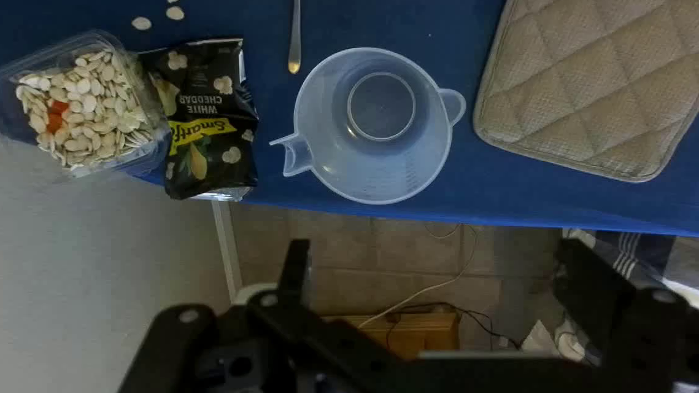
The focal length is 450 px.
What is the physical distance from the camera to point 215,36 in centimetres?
48.2

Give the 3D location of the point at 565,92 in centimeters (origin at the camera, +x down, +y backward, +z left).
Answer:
(-10.3, -44.6, -21.3)

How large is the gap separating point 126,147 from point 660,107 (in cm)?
55.9

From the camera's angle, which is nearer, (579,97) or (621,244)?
(579,97)

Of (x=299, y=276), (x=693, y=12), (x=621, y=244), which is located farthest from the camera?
(x=621, y=244)

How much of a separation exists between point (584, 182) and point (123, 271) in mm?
999

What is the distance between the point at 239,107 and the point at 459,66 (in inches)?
9.41

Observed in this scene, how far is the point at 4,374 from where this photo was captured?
762mm

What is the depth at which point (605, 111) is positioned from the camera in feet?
1.46

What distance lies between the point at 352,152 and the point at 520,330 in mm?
1463

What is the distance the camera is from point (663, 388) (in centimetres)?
7.8

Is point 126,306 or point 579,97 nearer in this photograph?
point 579,97

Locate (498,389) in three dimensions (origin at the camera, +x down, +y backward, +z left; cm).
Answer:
(3.7, -8.7, -2.9)

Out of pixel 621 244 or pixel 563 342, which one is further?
pixel 563 342

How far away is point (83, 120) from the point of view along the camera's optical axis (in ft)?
1.66

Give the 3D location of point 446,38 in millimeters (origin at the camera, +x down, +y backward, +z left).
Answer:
(-160, -457, -98)

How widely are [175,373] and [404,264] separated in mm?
1580

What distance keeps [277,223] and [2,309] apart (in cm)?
93.9

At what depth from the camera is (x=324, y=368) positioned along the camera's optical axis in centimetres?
8.7

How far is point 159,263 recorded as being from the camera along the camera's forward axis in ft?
3.98

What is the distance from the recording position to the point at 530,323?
5.447ft

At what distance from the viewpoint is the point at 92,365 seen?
3.175ft

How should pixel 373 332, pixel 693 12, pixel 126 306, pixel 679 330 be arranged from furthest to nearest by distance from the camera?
pixel 373 332 > pixel 126 306 > pixel 693 12 > pixel 679 330
